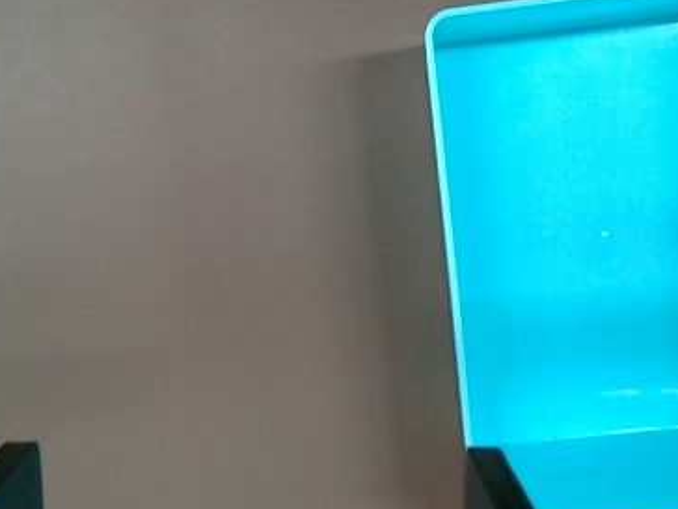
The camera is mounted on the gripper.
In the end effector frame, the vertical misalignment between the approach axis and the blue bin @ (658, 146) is 6 cm up.
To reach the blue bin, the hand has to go right.
